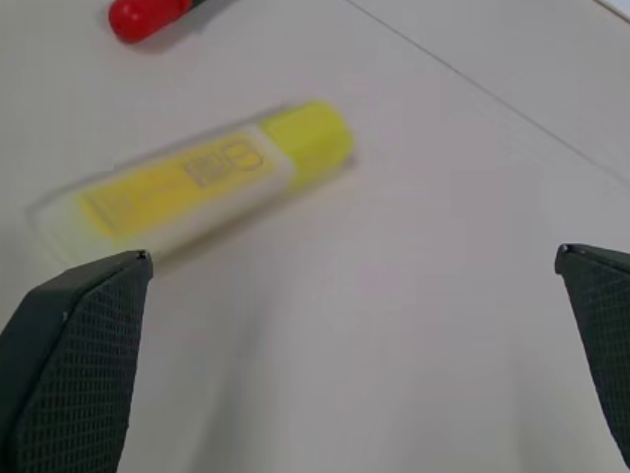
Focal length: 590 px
In terms of distance to the camera, between pixel [243, 346] and pixel [590, 358] the larger belongs to pixel [243, 346].
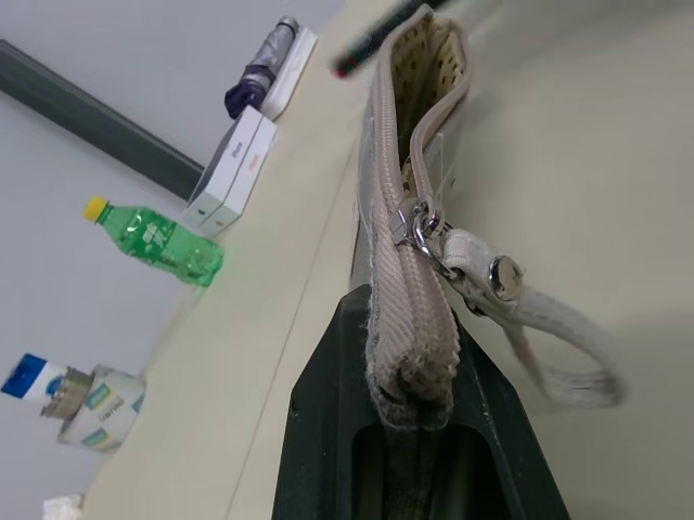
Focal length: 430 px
In terms of distance to the camera, between pixel [58, 390] and pixel [535, 320] the larger belongs to pixel [58, 390].
